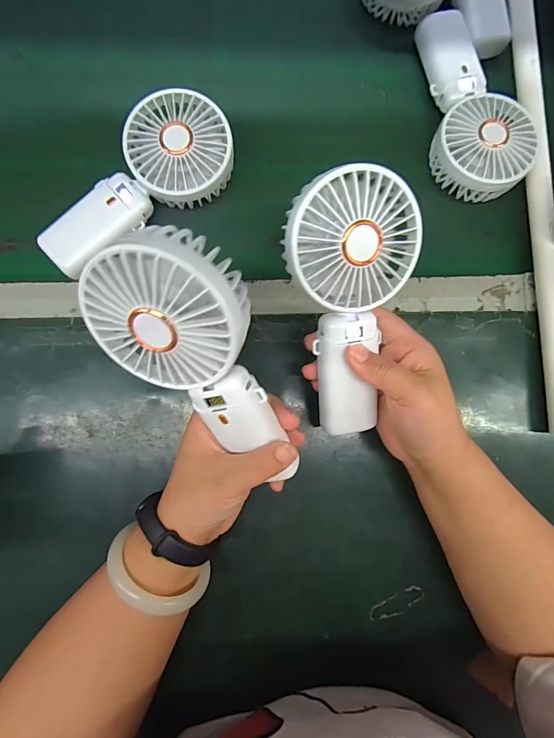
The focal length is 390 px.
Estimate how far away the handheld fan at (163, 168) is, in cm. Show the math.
Edge pixels: (207, 97), (72, 280)
Physical size ≈ 19.3 cm
Size in the image = √((207 - 72)² + (280 - 97)²) = 227 px
Distance from the camera = focal length · physical size / size in the image = 390 · 19.3 / 227 = 33.2 cm
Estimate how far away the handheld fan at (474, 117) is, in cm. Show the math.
Edge pixels: (457, 9), (480, 202)
Physical size ≈ 18.0 cm
Size in the image = √((480 - 457)² + (202 - 9)²) = 194 px
Distance from the camera = focal length · physical size / size in the image = 390 · 18.0 / 194 = 36.2 cm
